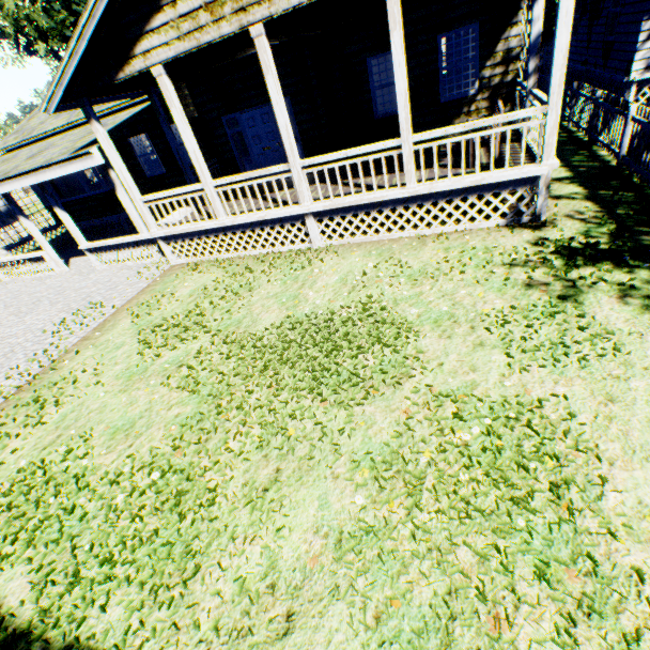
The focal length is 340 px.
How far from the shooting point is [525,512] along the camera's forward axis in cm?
300

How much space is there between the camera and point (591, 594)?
2475 millimetres

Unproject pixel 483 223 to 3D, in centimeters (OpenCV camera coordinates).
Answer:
(346, -220, 754)

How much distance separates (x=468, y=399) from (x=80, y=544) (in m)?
4.76

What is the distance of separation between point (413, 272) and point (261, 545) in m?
5.31

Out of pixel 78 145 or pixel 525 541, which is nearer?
pixel 525 541

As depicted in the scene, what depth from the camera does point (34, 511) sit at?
4.27m

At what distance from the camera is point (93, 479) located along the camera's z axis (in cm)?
452

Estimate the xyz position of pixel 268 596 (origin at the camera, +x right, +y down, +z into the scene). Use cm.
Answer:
(-49, 238, 295)

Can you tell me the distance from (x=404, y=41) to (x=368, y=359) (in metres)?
9.94

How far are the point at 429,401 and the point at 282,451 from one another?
1.90m

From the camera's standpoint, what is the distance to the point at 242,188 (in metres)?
12.7

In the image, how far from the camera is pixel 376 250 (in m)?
7.99

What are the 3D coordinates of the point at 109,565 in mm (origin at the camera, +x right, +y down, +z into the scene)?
(-2215, 2469, 3450)

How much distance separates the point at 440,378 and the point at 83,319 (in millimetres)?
9251

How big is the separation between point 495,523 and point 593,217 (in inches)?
258

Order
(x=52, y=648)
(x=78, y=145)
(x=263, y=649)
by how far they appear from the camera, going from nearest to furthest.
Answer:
1. (x=263, y=649)
2. (x=52, y=648)
3. (x=78, y=145)

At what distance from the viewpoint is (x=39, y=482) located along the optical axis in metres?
4.69

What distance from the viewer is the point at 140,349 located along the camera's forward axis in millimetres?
6902

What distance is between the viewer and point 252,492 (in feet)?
12.5

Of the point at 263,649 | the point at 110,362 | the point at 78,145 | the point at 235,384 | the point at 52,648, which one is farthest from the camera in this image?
the point at 78,145

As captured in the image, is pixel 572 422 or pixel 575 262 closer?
pixel 572 422
